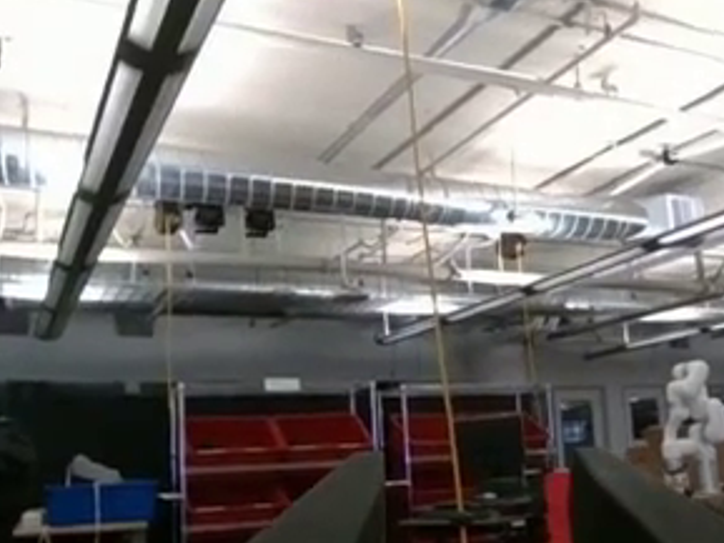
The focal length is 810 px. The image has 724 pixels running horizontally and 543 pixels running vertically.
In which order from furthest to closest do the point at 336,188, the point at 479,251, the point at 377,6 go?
the point at 479,251 > the point at 336,188 > the point at 377,6

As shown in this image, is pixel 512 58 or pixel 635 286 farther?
pixel 635 286

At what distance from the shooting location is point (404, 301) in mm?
5155

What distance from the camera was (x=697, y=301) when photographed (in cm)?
536.5

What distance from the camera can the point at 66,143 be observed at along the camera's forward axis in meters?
3.571

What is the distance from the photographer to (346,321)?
5.321 metres

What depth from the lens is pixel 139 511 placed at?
11.958ft

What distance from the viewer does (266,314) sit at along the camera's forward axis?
5.157 metres

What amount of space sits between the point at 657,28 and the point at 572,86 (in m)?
0.463

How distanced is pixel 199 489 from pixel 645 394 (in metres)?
3.165

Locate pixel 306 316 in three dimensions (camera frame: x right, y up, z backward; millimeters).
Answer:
(-349, -299, -5224)

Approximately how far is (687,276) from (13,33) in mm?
4354

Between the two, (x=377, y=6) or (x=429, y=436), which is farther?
(x=429, y=436)

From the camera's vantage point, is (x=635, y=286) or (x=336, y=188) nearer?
(x=336, y=188)

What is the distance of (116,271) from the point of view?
4834 millimetres

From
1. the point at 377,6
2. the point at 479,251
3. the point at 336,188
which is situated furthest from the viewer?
the point at 479,251

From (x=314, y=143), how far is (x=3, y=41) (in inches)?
58.24

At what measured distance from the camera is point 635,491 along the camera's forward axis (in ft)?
0.282

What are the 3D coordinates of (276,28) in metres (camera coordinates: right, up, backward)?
(-0.329, 0.946, -3.275)

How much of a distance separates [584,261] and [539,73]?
6.436 ft

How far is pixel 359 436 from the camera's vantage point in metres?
4.299

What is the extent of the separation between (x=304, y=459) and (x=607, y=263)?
2409 mm

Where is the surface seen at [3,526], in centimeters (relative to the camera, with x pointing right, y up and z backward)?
(-29.7, -21.3, -66.5)
